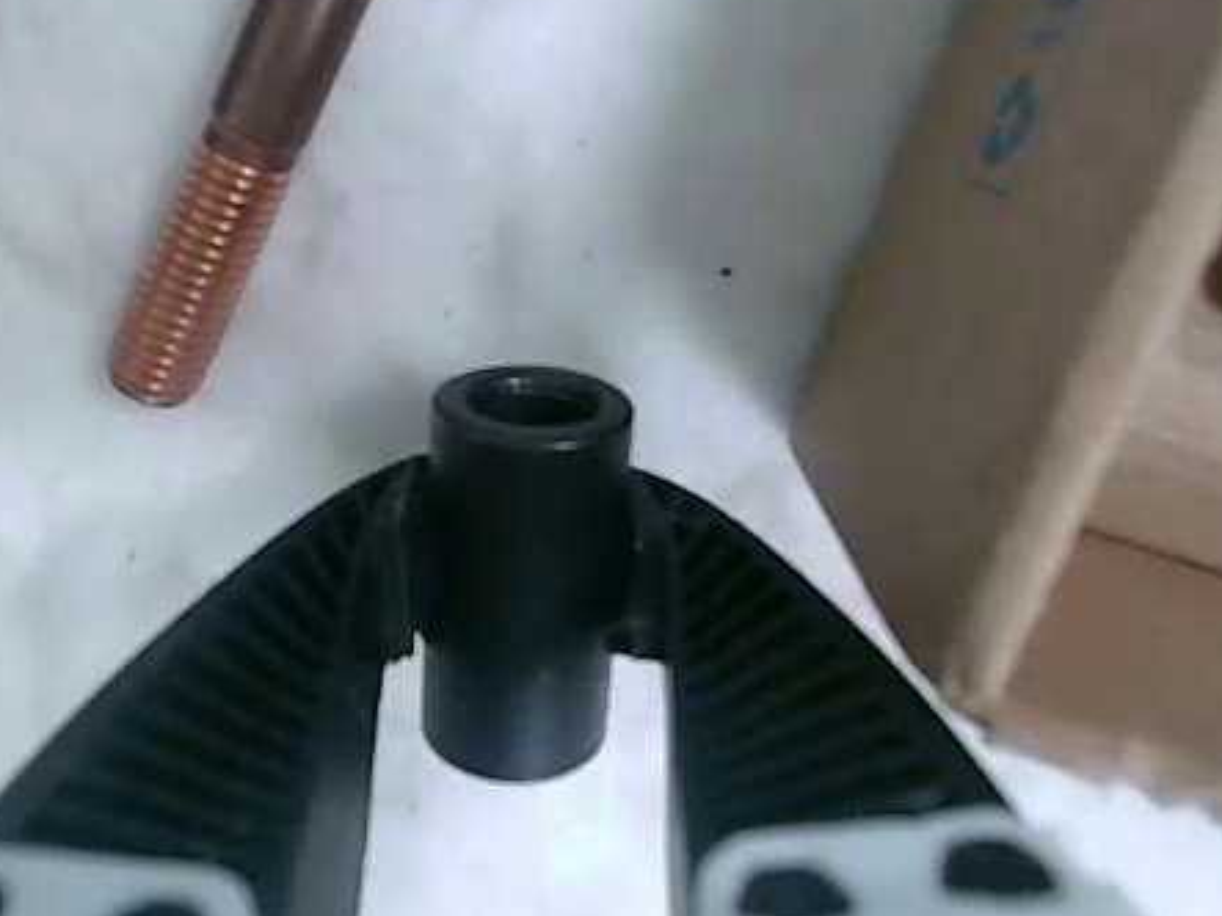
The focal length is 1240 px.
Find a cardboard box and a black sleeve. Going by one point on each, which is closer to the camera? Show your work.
Cardboard box: pixel (1132, 147), depth ≈ 8.2 cm
Black sleeve: pixel (514, 600), depth ≈ 11.5 cm
Comparison: 8.2 < 11.5
Closer: cardboard box
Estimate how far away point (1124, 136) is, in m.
0.08
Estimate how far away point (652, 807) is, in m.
0.15
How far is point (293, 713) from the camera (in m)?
0.09
